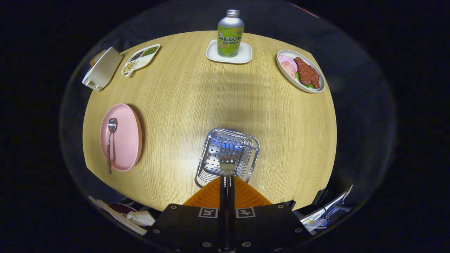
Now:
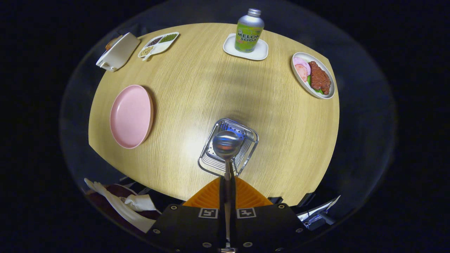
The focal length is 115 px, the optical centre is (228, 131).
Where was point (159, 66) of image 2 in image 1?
[143, 81]
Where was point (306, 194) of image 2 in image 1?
[318, 191]
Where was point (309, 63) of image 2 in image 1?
[294, 59]
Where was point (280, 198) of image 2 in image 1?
[293, 201]
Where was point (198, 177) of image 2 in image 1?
hidden
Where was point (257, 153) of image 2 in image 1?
[260, 161]
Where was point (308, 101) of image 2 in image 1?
[301, 98]
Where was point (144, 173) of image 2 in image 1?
[143, 193]
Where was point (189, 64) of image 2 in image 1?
[172, 76]
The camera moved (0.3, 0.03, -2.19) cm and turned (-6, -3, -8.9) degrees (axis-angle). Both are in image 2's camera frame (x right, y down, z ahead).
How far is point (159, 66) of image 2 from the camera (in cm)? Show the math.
Match in image 1: (143, 81)
Lens distortion: too large to triangulate
Depth by eye: about 25.9 cm
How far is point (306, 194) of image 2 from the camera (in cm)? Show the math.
Match in image 1: (318, 191)
Lens distortion: too large to triangulate
Depth by eye: about 27.6 cm
